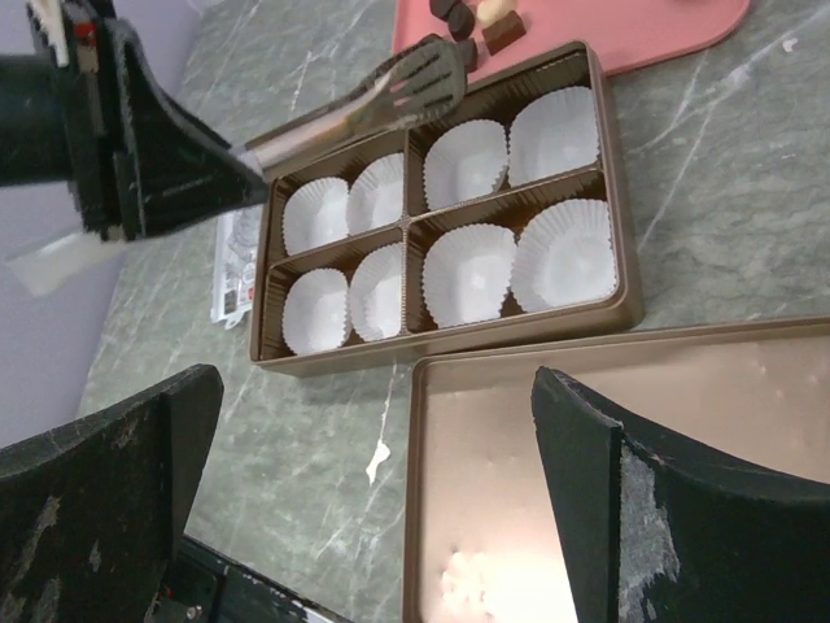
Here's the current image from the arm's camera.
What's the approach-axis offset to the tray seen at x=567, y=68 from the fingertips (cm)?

Around 32.1 cm.

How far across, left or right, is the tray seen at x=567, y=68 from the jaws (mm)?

Right: 131 mm.

